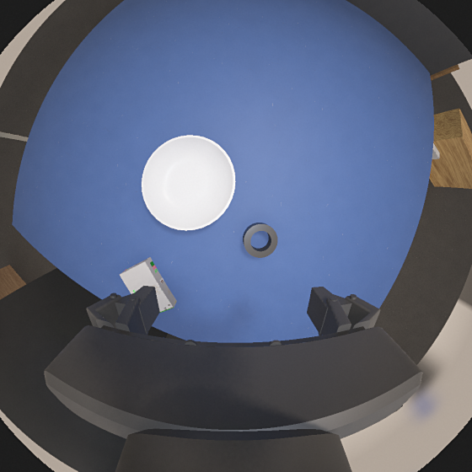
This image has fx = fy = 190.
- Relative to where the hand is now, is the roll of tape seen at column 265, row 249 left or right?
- right
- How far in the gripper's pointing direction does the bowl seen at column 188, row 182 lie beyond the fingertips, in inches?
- 6.9 in
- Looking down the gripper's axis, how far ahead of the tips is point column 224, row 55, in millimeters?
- 185 mm
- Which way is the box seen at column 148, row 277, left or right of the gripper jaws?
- left
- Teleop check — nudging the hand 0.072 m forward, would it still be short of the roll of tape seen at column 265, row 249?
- yes
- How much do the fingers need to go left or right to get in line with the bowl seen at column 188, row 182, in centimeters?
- left by 6.9 cm
